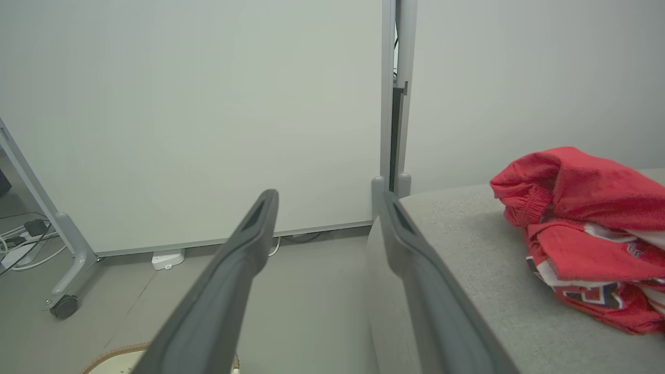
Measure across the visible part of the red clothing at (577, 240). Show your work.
True size ≈ 15.4 cm
Edge pixels: (577, 149), (577, 309)
Apparent size = 309 − 149 = 160 px
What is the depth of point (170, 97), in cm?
59.3
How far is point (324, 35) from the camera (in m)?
0.560
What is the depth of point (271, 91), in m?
0.608
